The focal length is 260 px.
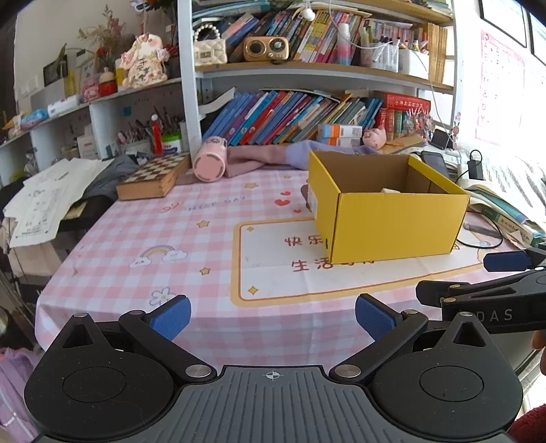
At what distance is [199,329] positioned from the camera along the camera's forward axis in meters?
0.31

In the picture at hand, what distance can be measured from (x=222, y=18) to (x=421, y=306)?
0.91 metres

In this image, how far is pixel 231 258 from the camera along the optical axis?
404 millimetres

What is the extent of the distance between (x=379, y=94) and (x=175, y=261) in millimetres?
926

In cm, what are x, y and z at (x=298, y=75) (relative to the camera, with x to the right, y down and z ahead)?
(9.4, -62.7, 85.4)

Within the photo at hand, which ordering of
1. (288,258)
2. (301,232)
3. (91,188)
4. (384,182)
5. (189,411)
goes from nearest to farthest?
1. (189,411)
2. (288,258)
3. (301,232)
4. (384,182)
5. (91,188)

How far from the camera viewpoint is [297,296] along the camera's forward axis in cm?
33.2

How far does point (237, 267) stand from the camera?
384 mm

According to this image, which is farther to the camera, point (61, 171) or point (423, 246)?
point (61, 171)

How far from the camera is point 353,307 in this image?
313 millimetres

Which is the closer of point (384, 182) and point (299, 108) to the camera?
point (384, 182)

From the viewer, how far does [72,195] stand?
22.42 inches

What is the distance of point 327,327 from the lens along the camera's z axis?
32.0 cm

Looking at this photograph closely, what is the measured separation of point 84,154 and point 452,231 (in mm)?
1234

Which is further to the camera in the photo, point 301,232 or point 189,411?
point 301,232

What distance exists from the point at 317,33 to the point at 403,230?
28.74 inches

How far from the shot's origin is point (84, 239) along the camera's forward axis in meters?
0.46

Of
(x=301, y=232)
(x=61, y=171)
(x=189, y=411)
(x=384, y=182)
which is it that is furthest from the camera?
(x=61, y=171)

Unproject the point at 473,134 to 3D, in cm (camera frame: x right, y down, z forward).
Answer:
(112.4, -57.0, 103.4)

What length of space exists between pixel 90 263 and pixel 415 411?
517 mm

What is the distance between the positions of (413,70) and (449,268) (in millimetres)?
695

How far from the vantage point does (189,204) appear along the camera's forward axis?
0.57 meters

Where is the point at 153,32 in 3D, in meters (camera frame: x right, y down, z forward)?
(-0.463, -0.772, 0.657)
